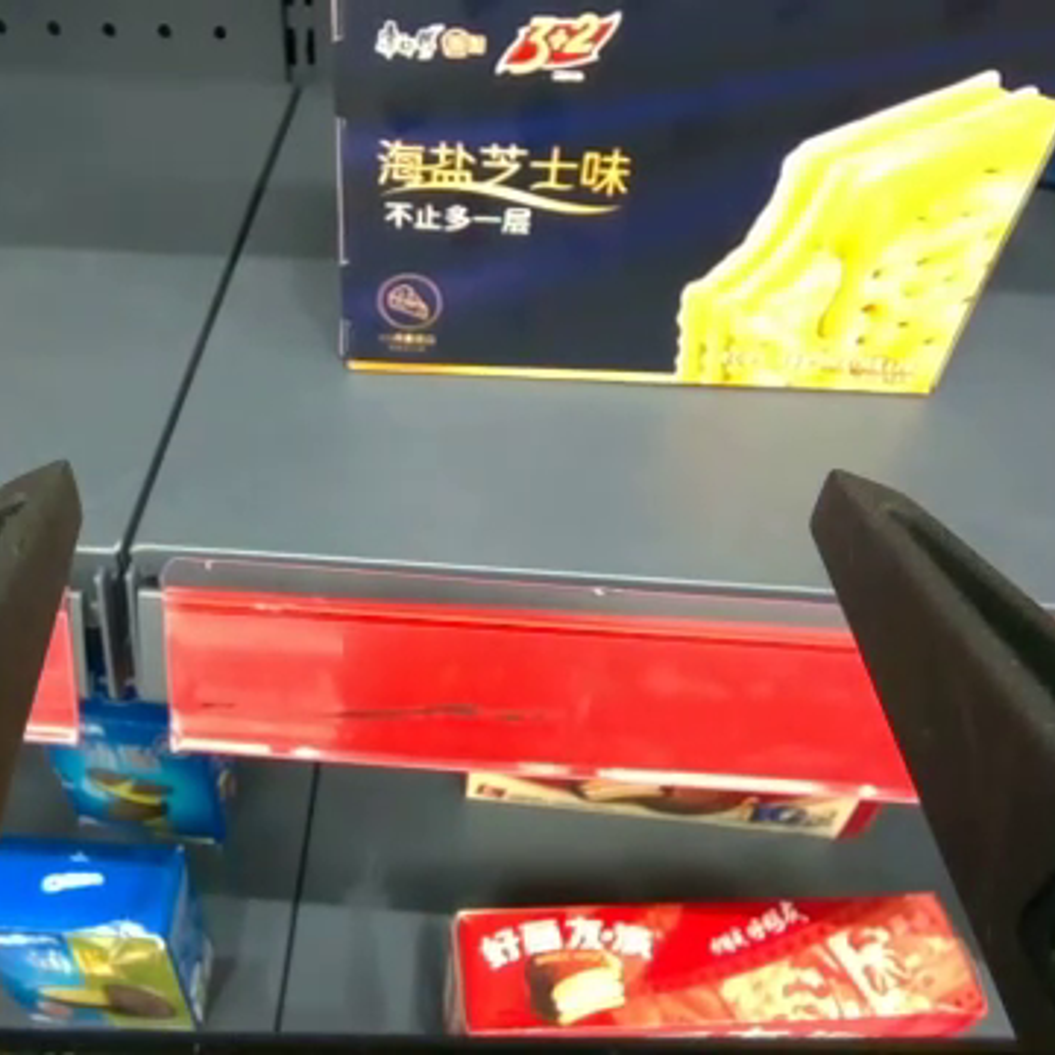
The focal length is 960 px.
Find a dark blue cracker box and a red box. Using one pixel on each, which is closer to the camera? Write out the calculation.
Dark blue cracker box: at (678, 191), depth ≈ 23.2 cm
Red box: at (842, 965), depth ≈ 45.6 cm
Compare the depths: 23.2 < 45.6
Closer to the camera: dark blue cracker box
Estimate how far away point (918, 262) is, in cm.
23.9
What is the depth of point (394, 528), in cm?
22.9
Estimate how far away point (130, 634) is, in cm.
22.7
